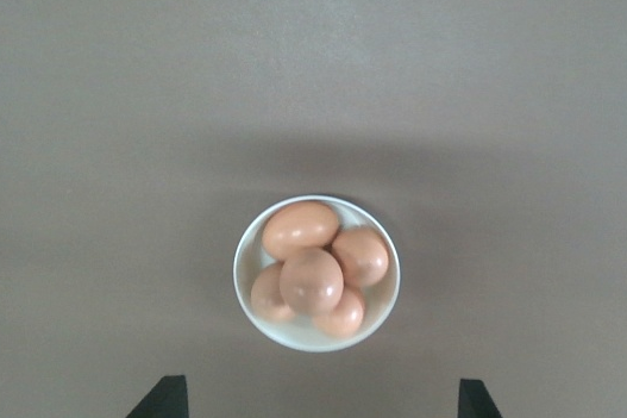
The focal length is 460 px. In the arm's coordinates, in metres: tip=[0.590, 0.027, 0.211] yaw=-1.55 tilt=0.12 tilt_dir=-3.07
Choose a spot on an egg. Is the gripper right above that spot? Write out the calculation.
Egg: pixel (306, 223)
Going straight down, the gripper lands at: (339, 248)
Gap right in the image ~ -0.024 m
Gap up in the image ~ 0.018 m
Image right, in the arm's axes = (cos(yaw), sin(yaw)) = (cos(-1.55), sin(-1.55)) = (0.021, -1.000)
Image up, in the arm's axes = (-sin(yaw), cos(yaw)) = (1.000, 0.021)
Move = gap right * image right + gap up * image up = -0.024 * (0.021, -1.000) + 0.018 * (1.000, 0.021) = (0.017, 0.024) m
Goal = tip + move = (0.590, 0.027) + (0.017, 0.024) = (0.607, 0.051) m
Distance to move = sqrt(0.017**2 + 0.024**2) = 0.029 m
Lined up (within 0.02 m)? 0.029 >= 0.02, so no
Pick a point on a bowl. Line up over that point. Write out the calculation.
Bowl: pixel (296, 334)
Going straight down, the gripper lands at: (339, 248)
Gap right in the image ~ -0.034 m
Gap up in the image ~ -0.068 m
Image right, in the arm's axes = (cos(yaw), sin(yaw)) = (cos(-1.55), sin(-1.55)) = (0.021, -1.000)
Image up, in the arm's axes = (-sin(yaw), cos(yaw)) = (1.000, 0.021)
Move = gap right * image right + gap up * image up = -0.034 * (0.021, -1.000) + (-0.068) * (1.000, 0.021) = (-0.069, 0.033) m
Goal = tip + move = (0.590, 0.027) + (-0.069, 0.033) = (0.521, 0.060) m
Distance to move = sqrt((-0.069)**2 + 0.033**2) = 0.076 m
Lined up before the move (within 0.02 m)? 0.076 >= 0.02, so no
